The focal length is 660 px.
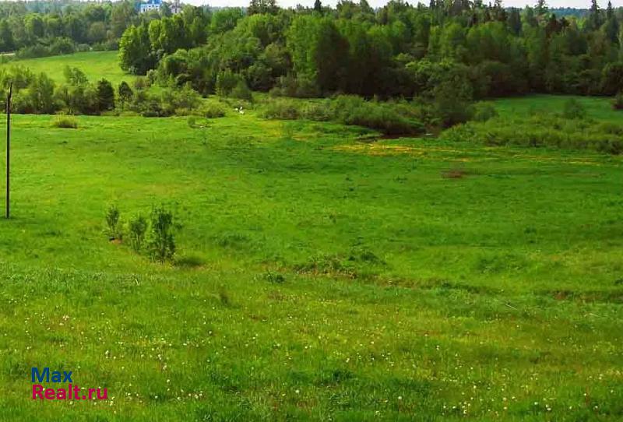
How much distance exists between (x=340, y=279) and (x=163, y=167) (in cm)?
3086

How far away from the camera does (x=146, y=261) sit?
3022 cm

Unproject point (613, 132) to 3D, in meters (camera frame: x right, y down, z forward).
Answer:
(36.51, -9.47, 79.75)

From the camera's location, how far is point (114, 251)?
32.5m

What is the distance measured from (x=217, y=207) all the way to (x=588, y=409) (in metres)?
33.8

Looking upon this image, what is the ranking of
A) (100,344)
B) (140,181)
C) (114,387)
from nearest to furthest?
1. (114,387)
2. (100,344)
3. (140,181)

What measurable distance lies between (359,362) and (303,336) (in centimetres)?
228

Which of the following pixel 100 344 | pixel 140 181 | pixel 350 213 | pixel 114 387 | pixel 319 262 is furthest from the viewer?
pixel 140 181

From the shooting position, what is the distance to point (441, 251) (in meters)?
33.4

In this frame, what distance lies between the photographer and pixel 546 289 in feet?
91.6

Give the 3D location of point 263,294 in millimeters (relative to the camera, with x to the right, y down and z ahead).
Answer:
(-1533, 2679, 21094)

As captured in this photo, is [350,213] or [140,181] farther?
[140,181]

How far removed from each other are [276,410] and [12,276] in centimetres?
1258

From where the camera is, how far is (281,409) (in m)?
10.1

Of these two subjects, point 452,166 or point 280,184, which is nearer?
point 280,184

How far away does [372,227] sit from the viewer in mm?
38094

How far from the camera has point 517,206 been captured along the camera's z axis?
1708 inches

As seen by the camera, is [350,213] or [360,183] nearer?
[350,213]

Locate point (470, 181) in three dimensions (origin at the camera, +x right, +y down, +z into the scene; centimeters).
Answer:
(1278, -241, 5291)

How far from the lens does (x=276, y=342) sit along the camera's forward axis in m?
14.1

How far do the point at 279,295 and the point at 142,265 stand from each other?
10175mm

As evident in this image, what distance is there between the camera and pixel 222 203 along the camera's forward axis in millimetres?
43938

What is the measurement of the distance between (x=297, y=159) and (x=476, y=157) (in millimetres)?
18617
